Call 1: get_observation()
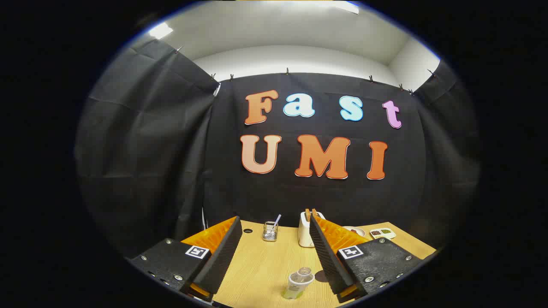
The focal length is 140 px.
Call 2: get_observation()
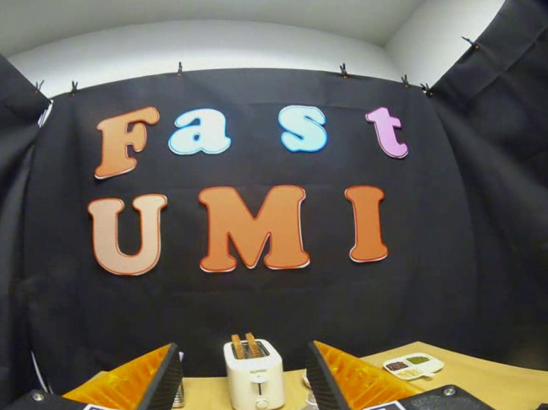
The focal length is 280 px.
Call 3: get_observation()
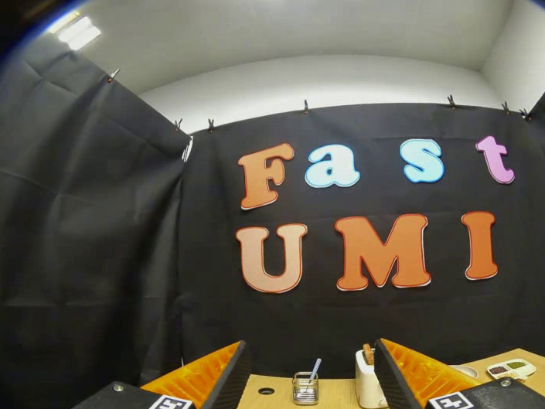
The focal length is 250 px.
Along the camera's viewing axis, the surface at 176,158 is 123.1 centimetres out.
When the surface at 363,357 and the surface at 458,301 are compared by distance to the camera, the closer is the surface at 363,357.
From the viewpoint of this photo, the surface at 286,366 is 75.8 centimetres away.
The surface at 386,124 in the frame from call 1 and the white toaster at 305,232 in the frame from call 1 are 104.9 centimetres apart.
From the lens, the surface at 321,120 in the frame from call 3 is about 119.2 centimetres away.
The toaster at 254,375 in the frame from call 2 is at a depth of 44.2 centimetres.
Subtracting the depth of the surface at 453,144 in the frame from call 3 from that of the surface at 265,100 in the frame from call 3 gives 90.9 centimetres.
